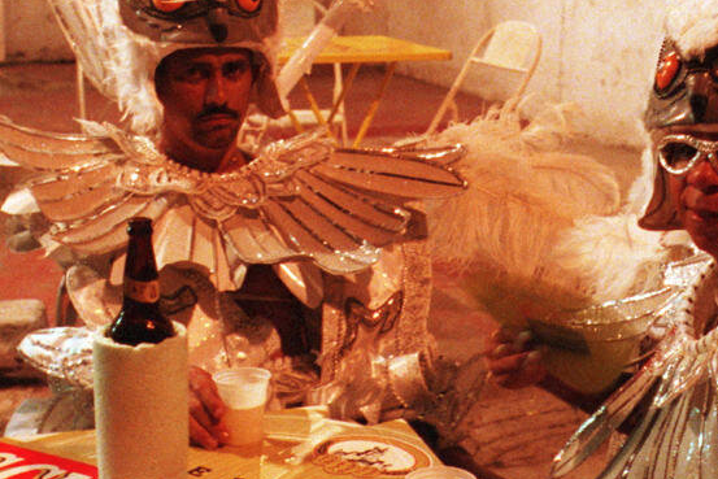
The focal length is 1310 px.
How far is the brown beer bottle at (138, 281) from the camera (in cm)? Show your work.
Edges: (148, 218), (122, 344)
Actual size ~ 17.5 cm
Size in the image = sqrt((148 - 122)**2 + (344 - 218)**2) = 129 px
Depth = focal length * actual size / size in the image = 1310 * 17.5 / 129 = 177.7 cm
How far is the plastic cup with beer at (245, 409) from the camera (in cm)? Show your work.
Edges: (242, 366), (242, 450)
Actual size ~ 13.6 cm
Size in the image = 450 - 366 = 84 px
Depth = focal length * actual size / size in the image = 1310 * 13.6 / 84 = 212.1 cm
